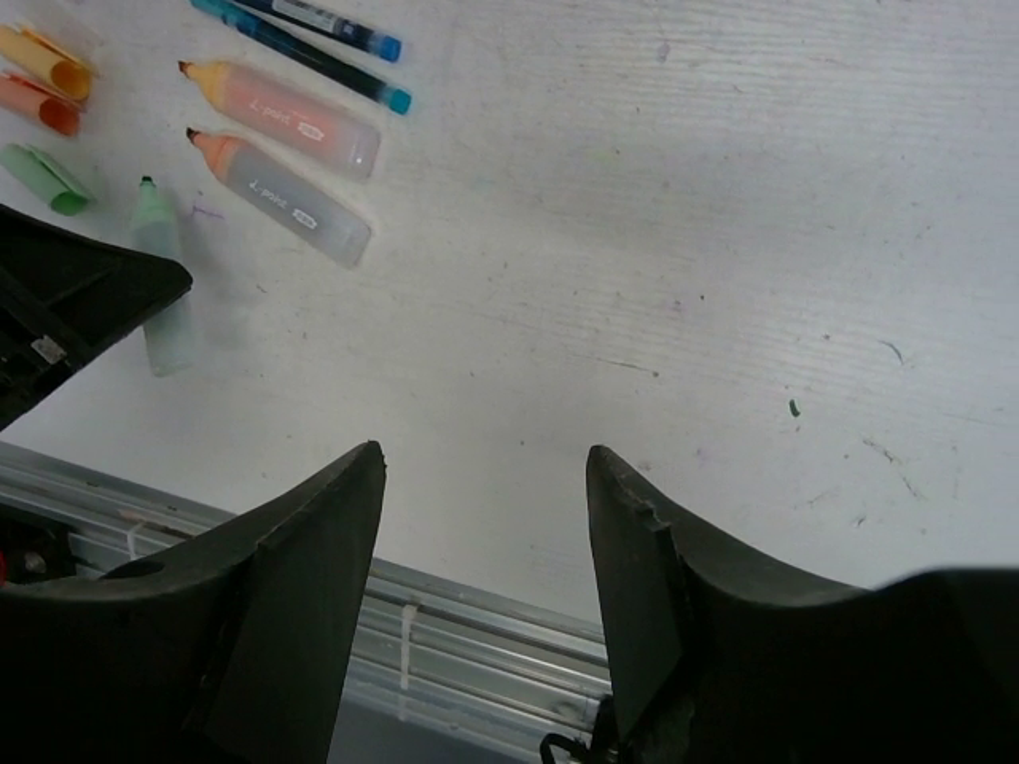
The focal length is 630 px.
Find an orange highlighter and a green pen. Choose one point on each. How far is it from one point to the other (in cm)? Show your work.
Orange highlighter: pixel (288, 115), depth: about 27.7 cm
Green pen: pixel (153, 223), depth: about 31.7 cm
Gap across the image: about 9.2 cm
Depth gap = 31.7 - 27.7 = 4.0 cm
Total distance = sqrt(gap across the image^2 + depth gap^2) = sqrt(9.2^2 + 4.0^2) = 10.0 cm
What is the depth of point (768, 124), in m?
0.238
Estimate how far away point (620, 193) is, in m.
0.263
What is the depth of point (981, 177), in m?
0.225
